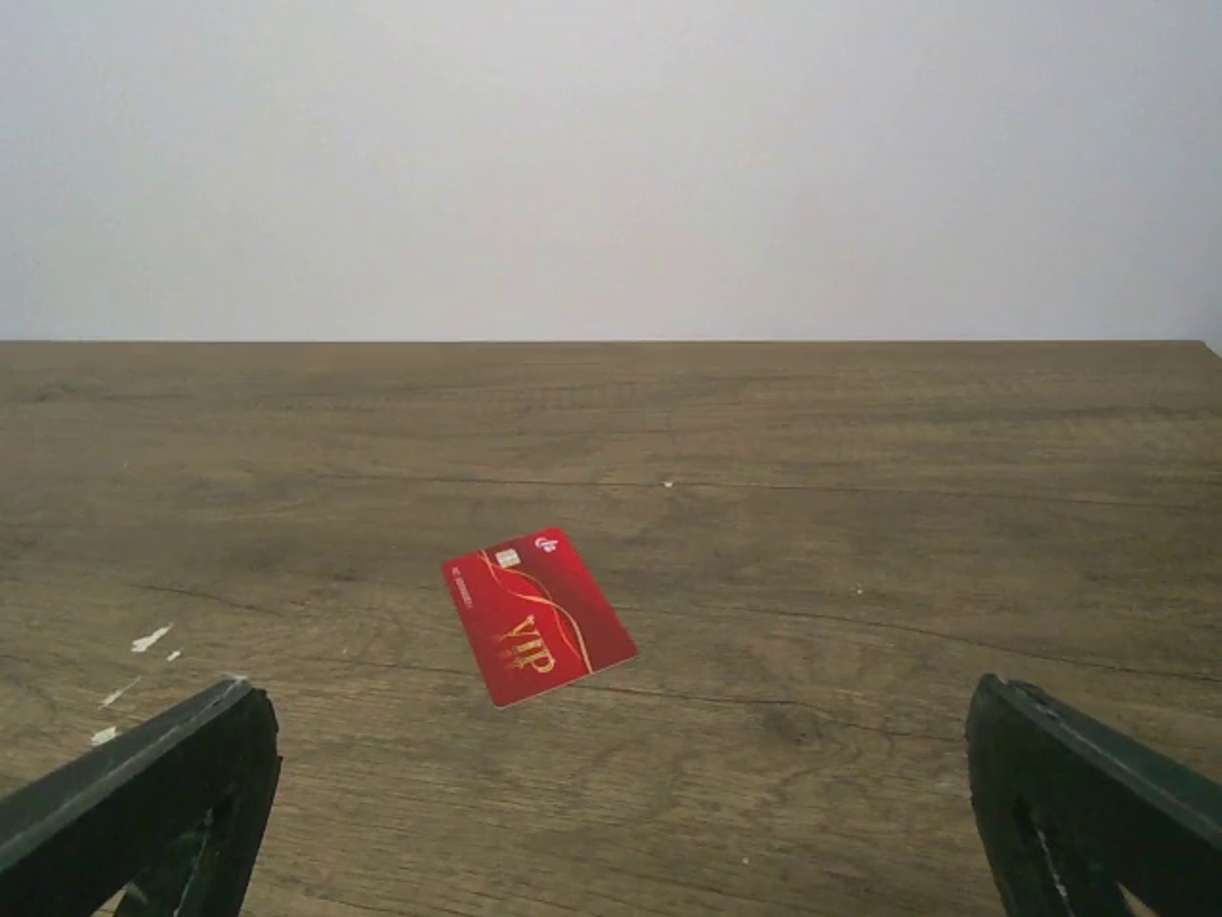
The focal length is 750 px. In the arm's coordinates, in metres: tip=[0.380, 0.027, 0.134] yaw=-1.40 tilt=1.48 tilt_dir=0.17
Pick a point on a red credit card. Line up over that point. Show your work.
Red credit card: pixel (537, 616)
Where the gripper would land: below the image
Error right in the image ~ -0.037 m
Error up in the image ~ 0.151 m
Image right, in the arm's axes = (cos(yaw), sin(yaw)) = (cos(-1.40), sin(-1.40)) = (0.170, -0.985)
Image up, in the arm's axes = (-sin(yaw), cos(yaw)) = (0.985, 0.170)
Move = error right * image right + error up * image up = -0.037 * (0.170, -0.985) + 0.151 * (0.985, 0.170) = (0.142, 0.062) m
Goal = tip + move = (0.380, 0.027) + (0.142, 0.062) = (0.522, 0.089) m
Distance to move = sqrt(0.142**2 + 0.062**2) = 0.155 m
Lined up already (within 0.02 m)? 0.155 >= 0.02, so no
